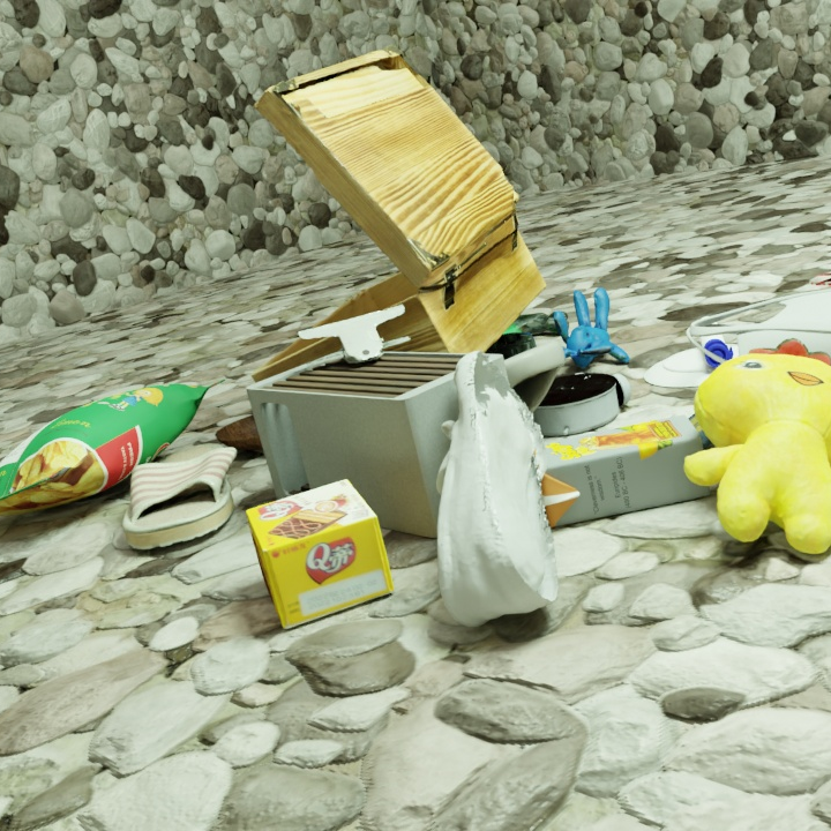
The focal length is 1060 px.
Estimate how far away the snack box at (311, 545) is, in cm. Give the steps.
Edge pixels: (261, 571), (382, 533)
Real size: about 9.3 cm
Size in the image = sqrt((382 - 261)^2 + (571 - 533)^2) = 127 px
Distance from the camera = focal length * real size / size in the image = 1060 * 9.3 / 127 = 77.6 cm
